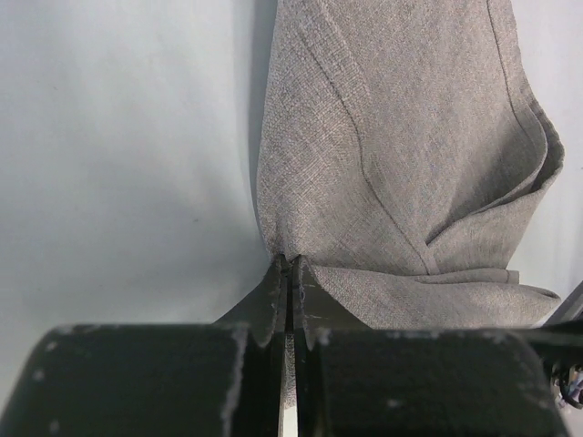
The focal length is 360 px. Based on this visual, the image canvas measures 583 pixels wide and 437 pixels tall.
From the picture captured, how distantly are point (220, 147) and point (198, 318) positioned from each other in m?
0.064

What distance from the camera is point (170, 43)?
4.33 inches

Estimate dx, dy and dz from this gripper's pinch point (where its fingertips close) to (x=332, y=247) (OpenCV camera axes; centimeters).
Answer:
(1.9, -0.4, 1.6)

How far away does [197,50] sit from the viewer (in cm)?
11.5

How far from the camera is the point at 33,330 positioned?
10.1cm

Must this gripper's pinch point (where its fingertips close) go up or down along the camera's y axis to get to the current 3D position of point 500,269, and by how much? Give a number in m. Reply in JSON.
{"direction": "down", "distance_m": 0.024}

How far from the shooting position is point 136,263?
0.378ft

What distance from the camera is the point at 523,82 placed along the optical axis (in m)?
0.252

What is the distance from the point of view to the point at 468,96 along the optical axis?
217 millimetres

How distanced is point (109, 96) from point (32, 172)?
3.0cm

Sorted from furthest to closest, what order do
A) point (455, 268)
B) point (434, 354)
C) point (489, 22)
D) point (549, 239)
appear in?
point (549, 239) > point (455, 268) > point (489, 22) > point (434, 354)

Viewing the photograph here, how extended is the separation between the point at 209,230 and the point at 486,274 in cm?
23.2

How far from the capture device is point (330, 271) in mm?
166

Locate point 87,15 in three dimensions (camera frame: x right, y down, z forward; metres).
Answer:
(-0.057, -0.056, 0.096)

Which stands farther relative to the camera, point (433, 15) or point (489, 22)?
point (489, 22)

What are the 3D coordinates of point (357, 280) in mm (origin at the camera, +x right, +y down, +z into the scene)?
(32, 32, 179)

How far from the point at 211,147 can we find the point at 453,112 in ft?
0.512

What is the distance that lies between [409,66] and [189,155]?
12.5 cm

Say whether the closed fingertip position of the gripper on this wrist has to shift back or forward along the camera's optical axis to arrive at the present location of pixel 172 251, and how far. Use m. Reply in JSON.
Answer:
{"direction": "back", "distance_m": 0.027}

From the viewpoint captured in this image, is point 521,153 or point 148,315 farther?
point 521,153

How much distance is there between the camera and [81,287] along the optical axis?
0.107 meters

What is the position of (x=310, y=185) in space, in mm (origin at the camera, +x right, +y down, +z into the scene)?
(6, -14, 147)

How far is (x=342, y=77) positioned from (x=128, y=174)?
0.094m

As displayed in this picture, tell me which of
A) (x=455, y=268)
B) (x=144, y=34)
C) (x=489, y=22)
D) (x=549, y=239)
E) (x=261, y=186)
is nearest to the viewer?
(x=144, y=34)

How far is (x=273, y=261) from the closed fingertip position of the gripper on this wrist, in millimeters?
10

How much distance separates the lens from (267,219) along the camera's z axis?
0.461 ft

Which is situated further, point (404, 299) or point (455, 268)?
point (455, 268)
